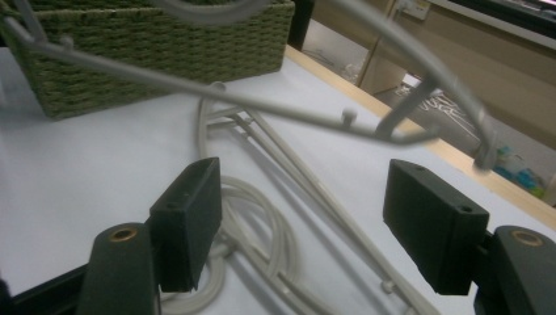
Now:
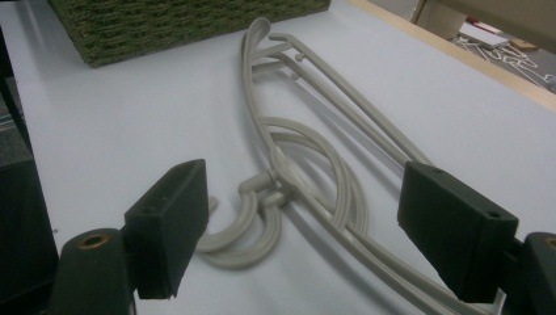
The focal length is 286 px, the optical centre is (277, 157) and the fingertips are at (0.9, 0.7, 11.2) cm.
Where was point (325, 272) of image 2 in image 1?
out of view
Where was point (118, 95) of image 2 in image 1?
[79, 148]
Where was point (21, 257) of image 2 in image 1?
out of view
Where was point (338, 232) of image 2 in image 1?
[271, 281]
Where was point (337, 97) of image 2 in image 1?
[280, 155]
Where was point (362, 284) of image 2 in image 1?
out of view
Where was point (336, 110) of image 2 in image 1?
[279, 166]
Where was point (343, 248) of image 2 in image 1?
[275, 295]
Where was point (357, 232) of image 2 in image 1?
[288, 281]
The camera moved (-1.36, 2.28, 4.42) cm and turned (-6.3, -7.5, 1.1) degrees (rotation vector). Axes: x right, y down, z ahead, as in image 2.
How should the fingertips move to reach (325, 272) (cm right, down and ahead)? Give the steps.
Match in image 1: out of view, so can't triangulate
Depth ≈ 19.4 cm
Right of the camera = (x - centre x) * depth / focal length = (325 - 277) * 19.4 / 286 = 3.3 cm
Down from the camera = (y - centre y) * depth / focal length = (272 - 157) * 19.4 / 286 = 7.8 cm
Offset = (right, down, depth) - fingertips = (3.3, 7.8, 19.4) - (0.9, 0.7, 11.2) = (2.4, 7.1, 8.2) cm
Between the fingers? no
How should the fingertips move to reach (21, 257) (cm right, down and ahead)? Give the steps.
Match in image 1: out of view, so can't triangulate
Depth ≈ 18.4 cm
Right of the camera = (x - centre x) * depth / focal length = (21 - 277) * 18.4 / 286 = -16.5 cm
Down from the camera = (y - centre y) * depth / focal length = (257 - 157) * 18.4 / 286 = 6.4 cm
Offset = (right, down, depth) - fingertips = (-16.5, 6.4, 18.4) - (0.9, 0.7, 11.2) = (-17.4, 5.7, 7.2) cm
Between the fingers? no
